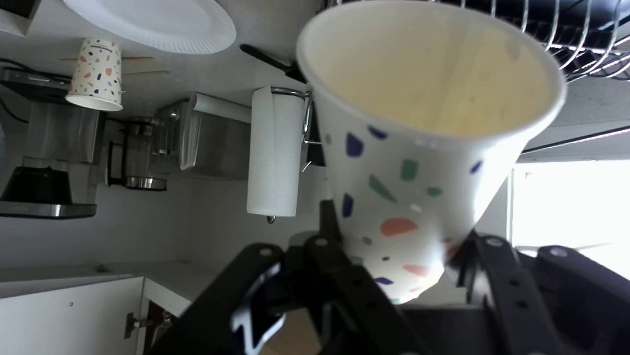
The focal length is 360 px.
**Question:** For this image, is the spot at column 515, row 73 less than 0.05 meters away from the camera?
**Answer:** no

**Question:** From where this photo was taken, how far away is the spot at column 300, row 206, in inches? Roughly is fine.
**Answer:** 40 inches

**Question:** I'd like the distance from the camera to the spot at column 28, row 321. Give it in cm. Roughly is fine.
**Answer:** 76 centimeters

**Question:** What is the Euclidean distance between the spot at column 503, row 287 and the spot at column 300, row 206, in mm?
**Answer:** 929 millimeters

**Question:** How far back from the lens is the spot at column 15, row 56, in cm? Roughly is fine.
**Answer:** 76 centimeters

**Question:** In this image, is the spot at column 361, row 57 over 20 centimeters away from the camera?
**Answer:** no

